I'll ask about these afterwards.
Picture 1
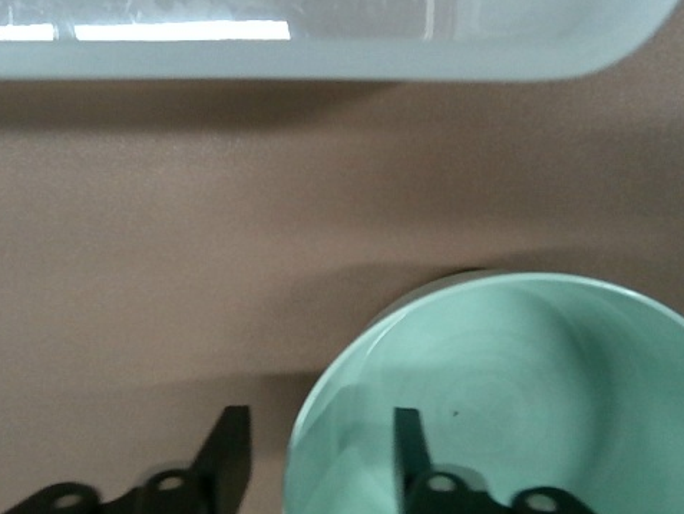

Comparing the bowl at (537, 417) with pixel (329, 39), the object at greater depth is the bowl at (537, 417).
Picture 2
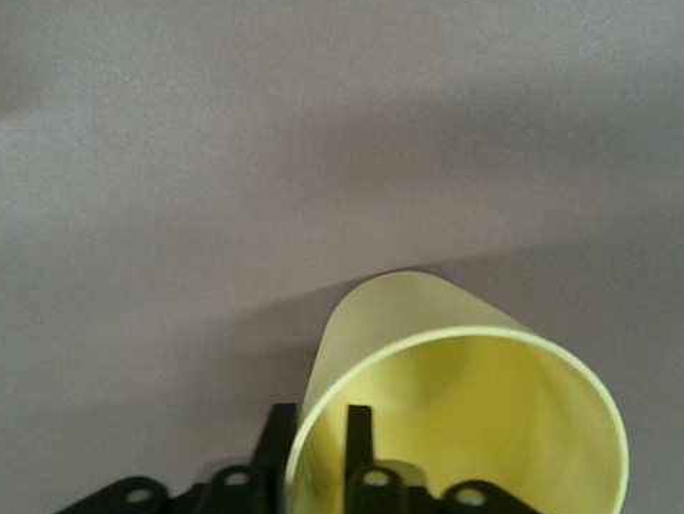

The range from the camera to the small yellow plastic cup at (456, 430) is 0.188 m.
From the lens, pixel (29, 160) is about 0.181 m away.
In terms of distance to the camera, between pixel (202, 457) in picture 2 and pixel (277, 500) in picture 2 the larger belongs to pixel (202, 457) in picture 2.
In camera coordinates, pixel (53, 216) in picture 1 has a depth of 0.167 m.
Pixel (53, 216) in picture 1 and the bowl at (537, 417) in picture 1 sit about 0.165 m from each other.
